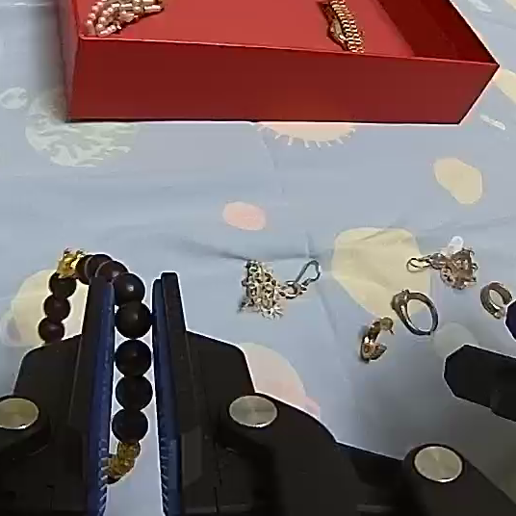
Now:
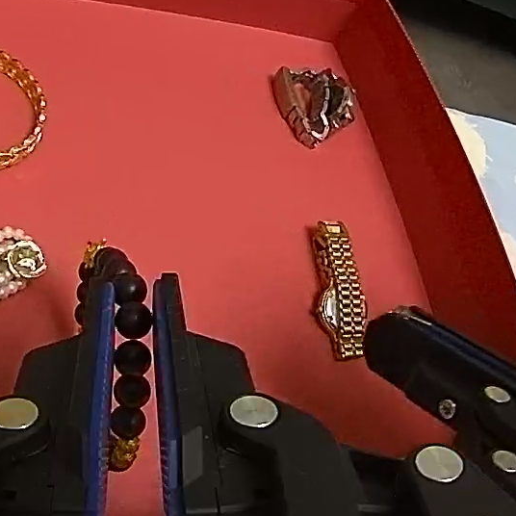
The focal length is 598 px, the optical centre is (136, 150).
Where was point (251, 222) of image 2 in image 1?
out of view
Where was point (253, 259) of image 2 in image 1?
[289, 12]
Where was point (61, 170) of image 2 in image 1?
out of view
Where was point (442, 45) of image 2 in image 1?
hidden
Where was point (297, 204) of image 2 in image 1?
out of view
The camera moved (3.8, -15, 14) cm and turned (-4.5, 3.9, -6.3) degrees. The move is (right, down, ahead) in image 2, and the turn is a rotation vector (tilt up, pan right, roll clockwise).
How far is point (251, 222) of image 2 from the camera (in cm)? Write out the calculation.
Same point in image 1: out of view, so can't triangulate
Depth ≈ 23.6 cm
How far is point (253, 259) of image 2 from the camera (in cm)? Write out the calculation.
Same point in image 1: (289, 12)
Lens distortion: too large to triangulate
Depth ≈ 22.7 cm
